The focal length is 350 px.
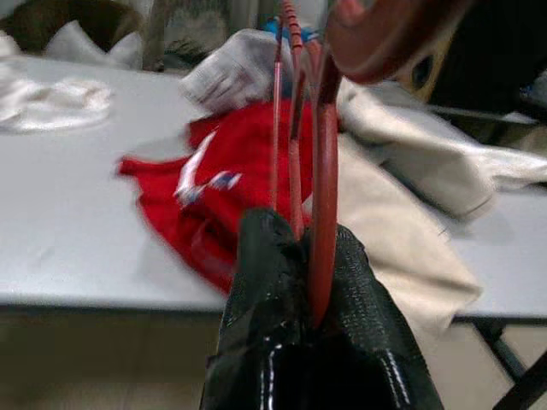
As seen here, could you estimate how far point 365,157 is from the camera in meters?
0.378

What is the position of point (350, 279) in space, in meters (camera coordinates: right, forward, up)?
(0.014, 0.062, -0.014)

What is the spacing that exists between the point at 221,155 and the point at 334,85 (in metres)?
0.328

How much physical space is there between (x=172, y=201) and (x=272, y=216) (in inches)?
10.97

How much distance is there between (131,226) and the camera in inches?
12.40

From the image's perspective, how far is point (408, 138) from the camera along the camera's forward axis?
37.7 centimetres

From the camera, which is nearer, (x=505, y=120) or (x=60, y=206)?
(x=60, y=206)

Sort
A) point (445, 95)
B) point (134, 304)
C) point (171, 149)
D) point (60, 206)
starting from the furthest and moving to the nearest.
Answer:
point (445, 95)
point (171, 149)
point (60, 206)
point (134, 304)

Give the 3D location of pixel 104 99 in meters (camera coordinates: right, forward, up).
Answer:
(-0.270, 0.533, 0.162)

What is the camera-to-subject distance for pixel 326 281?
0.060 metres

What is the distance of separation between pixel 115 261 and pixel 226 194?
108 millimetres

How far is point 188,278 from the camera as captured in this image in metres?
0.275

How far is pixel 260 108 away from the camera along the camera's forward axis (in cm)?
41.9

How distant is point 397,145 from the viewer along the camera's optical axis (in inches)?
15.84

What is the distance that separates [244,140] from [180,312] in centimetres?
20.1

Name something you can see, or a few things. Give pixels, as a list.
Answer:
- thin red wire hanger [323,172]

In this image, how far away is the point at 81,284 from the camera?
0.828 ft

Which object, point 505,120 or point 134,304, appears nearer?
point 134,304
